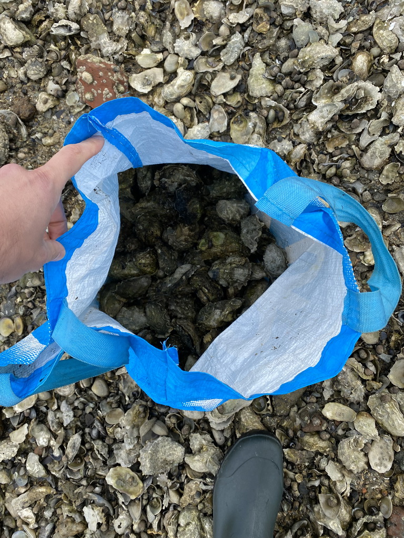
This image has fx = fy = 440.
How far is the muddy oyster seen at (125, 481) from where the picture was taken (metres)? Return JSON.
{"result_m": 0.761}
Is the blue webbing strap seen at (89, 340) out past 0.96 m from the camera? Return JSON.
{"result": false}
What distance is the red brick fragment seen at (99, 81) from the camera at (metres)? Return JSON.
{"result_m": 0.839}
